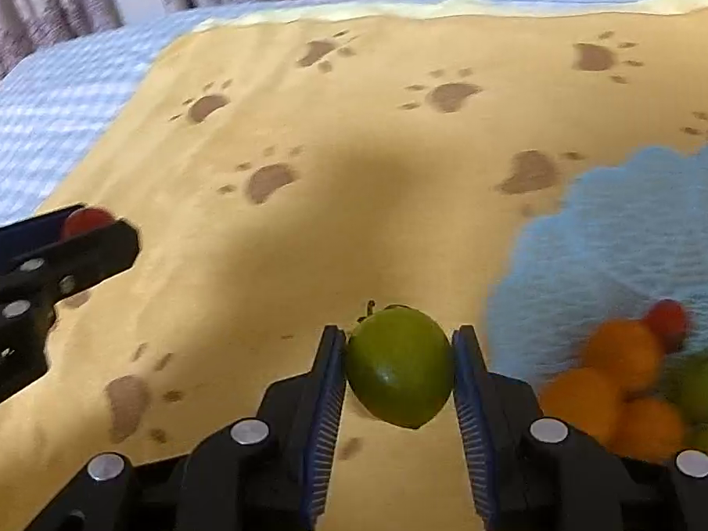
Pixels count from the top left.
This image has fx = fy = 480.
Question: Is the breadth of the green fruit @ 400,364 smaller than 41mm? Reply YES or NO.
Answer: YES

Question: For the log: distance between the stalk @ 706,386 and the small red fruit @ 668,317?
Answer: It comes to 41mm.

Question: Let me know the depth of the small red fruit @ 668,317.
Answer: Somewhere near 193mm.

